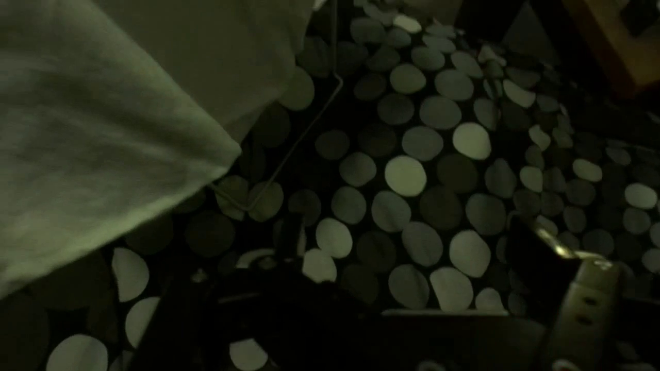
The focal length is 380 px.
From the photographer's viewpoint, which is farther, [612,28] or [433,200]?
[612,28]

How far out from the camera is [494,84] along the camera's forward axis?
465 millimetres

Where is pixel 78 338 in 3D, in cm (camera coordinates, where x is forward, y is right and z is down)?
(38.6, -26.0, 15.5)

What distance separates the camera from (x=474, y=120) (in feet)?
1.430

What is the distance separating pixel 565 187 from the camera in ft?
1.367

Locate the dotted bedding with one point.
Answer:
[405,175]

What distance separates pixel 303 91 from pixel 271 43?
0.249 metres

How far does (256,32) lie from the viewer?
19.9 centimetres

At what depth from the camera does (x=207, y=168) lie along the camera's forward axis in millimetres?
177

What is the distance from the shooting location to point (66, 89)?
0.433 ft

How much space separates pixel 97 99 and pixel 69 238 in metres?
0.058

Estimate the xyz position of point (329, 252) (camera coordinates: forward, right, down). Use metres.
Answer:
(0.401, -0.004, 0.070)

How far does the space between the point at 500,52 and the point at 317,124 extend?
27.7 centimetres

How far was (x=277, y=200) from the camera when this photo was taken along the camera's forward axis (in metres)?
0.428

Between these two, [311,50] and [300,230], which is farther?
[311,50]

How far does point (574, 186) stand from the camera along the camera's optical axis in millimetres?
417

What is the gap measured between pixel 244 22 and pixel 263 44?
2.2 cm

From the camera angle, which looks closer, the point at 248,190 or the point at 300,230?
the point at 300,230
